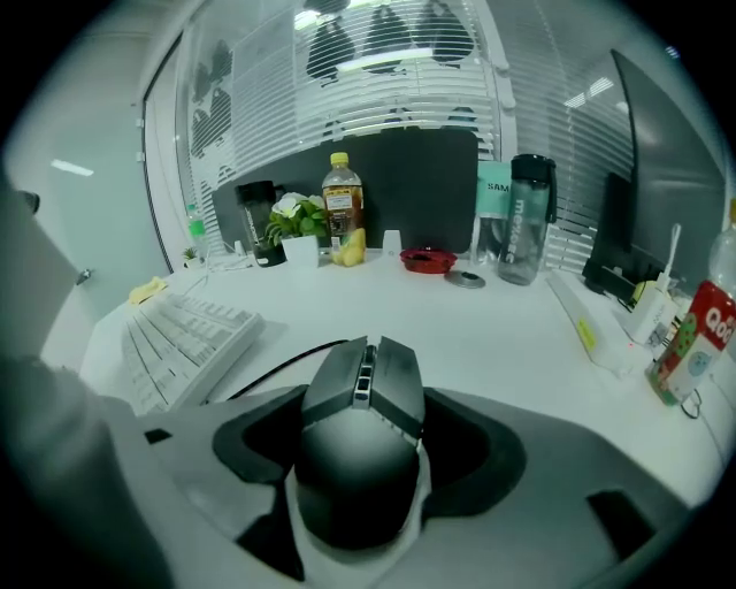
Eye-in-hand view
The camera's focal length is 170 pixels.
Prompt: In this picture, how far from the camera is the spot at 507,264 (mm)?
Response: 232 mm

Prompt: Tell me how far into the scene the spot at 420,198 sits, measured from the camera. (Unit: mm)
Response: 293 mm

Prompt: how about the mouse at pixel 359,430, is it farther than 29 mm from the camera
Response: yes

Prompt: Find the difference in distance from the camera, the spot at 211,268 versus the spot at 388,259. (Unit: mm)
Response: 96 mm

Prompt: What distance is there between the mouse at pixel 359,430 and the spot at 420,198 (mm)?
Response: 350 mm

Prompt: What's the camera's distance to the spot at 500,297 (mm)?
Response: 204 mm

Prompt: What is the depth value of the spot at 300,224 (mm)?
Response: 276 mm

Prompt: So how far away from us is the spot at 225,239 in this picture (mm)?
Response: 516 mm

